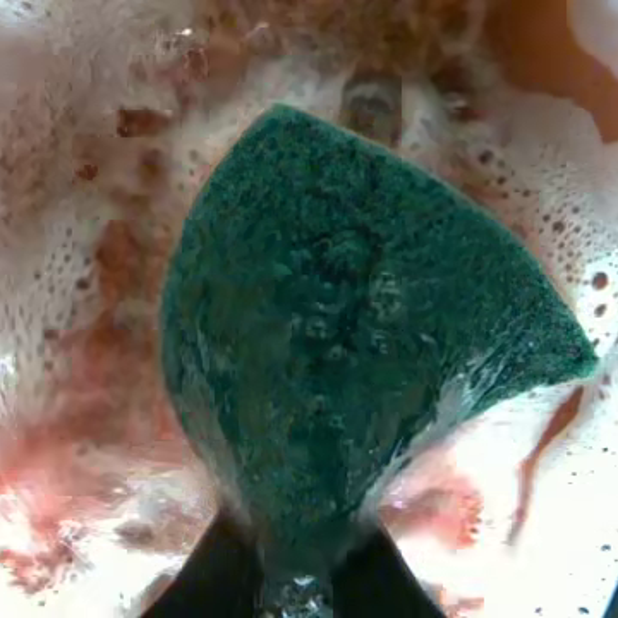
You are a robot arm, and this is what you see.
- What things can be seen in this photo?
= A green scouring pad, dark gripper fingers holding it, and a pale surface covered with suds and reddish-brown mess.
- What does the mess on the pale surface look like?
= It is a patchy mix of foamy bubbles and reddish-brown smears, with small dark spots scattered about.
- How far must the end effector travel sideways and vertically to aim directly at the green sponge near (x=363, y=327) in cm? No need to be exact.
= right by 1 and up by 4
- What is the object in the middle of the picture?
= It is a dark green scouring pad or sponge, pinched at its lower end.
